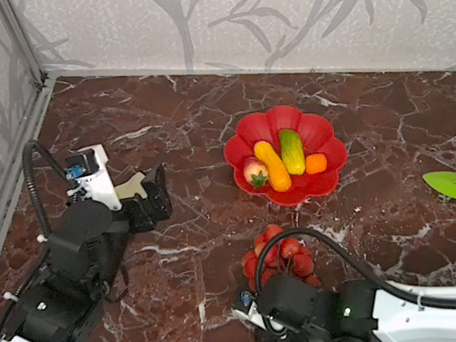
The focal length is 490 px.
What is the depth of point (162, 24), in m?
1.164
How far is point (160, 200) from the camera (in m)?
0.679
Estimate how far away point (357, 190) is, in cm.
102.9
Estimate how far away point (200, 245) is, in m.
0.949
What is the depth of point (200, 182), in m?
1.040
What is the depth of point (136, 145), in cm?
109.9
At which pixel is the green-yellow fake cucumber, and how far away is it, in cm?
(291, 145), 104.4 cm
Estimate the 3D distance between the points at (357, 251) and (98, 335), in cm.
49.4
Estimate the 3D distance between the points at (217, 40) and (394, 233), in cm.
60.5
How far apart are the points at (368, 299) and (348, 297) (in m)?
0.030
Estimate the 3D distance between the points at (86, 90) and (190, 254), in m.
0.519
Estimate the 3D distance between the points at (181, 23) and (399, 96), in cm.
56.3
